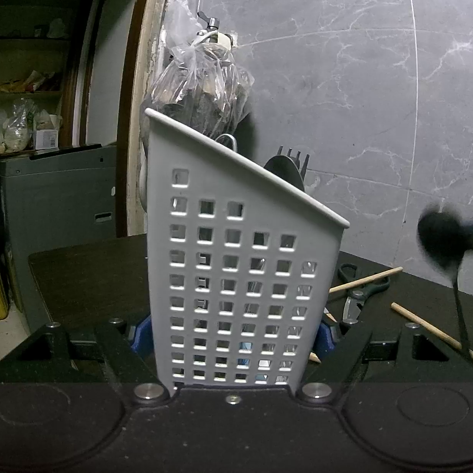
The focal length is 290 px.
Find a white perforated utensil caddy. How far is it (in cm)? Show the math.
Pixel: (244, 250)
Opposite edges: (148, 251), (338, 249)
Apparent size = √((338 - 148)² + (251 - 249)²) = 190 px
Actual size ≈ 6.5 cm
Depth = focal length · actual size / apparent size = 290 · 6.5 / 190 = 9.9 cm
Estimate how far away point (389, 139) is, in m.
0.418
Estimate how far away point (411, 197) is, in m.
0.411
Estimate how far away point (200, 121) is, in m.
0.475
